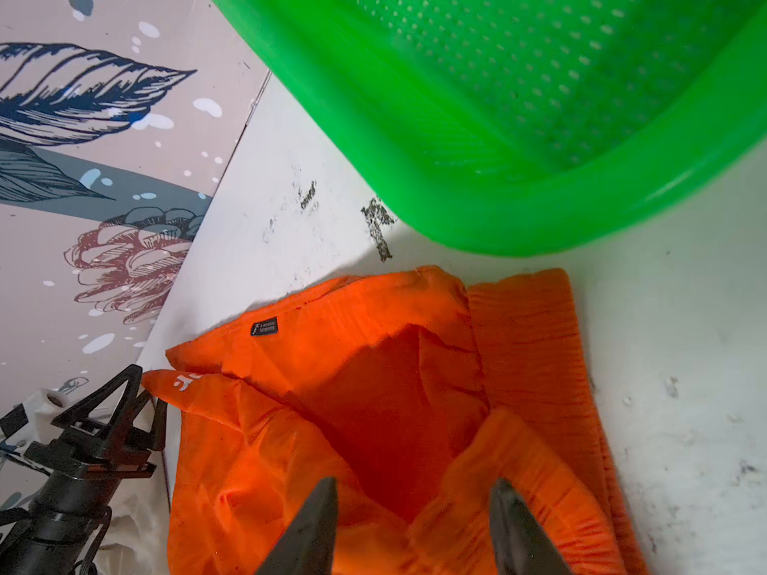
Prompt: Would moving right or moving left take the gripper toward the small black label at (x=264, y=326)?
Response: left

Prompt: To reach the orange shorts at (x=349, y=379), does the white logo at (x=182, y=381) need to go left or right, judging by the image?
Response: right

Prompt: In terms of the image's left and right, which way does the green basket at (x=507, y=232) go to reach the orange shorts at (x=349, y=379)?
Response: left

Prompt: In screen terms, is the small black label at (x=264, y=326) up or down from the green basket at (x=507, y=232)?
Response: down

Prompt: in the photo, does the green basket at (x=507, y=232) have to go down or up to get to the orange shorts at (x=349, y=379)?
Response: down

